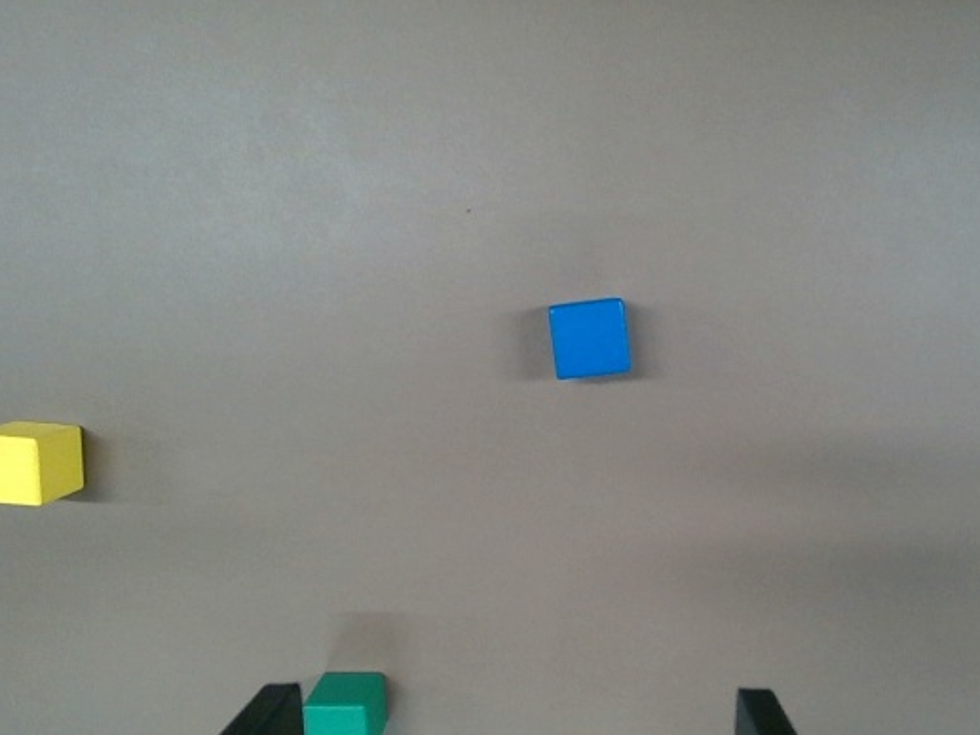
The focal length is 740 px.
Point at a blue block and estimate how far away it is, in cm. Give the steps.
Pixel: (589, 339)
Opposite edges: (552, 343), (629, 335)
Size in pixels = √((629 - 552)² + (343 - 335)²) = 77 px
Real size ≈ 5.2 cm
Depth = focal length × real size / size in pixels = 740 × 5.2 / 77 = 50.0 cm
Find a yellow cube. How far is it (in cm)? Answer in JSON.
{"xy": [25, 462], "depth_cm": 50.9}
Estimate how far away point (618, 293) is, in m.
0.53
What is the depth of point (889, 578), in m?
0.58
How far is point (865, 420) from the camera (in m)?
0.55
